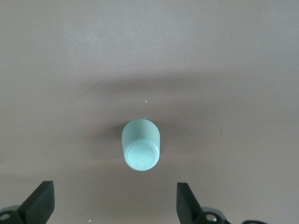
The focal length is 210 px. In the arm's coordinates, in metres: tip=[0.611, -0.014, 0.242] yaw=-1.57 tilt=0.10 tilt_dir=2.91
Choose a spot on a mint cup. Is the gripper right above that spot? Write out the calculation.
Mint cup: pixel (141, 144)
Going straight down, the gripper lands at: (127, 115)
Error right in the picture ≈ 0.023 m
Error up in the picture ≈ -0.027 m
Picture right, in the arm's axes = (cos(yaw), sin(yaw)) = (cos(-1.57), sin(-1.57)) = (0.001, -1.000)
Picture up, in the arm's axes = (-sin(yaw), cos(yaw)) = (1.000, 0.001)
Move = error right × picture right + error up × picture up = 0.023 × (0.001, -1.000) + (-0.027) × (1.000, 0.001) = (-0.027, -0.023) m
Goal = tip + move = (0.611, -0.014) + (-0.027, -0.023) = (0.584, -0.037) m
Length of the move = √((-0.027)² + (-0.023)²) = 0.035 m
Lined up (within 0.02 m)? 0.035 ≥ 0.02, so no
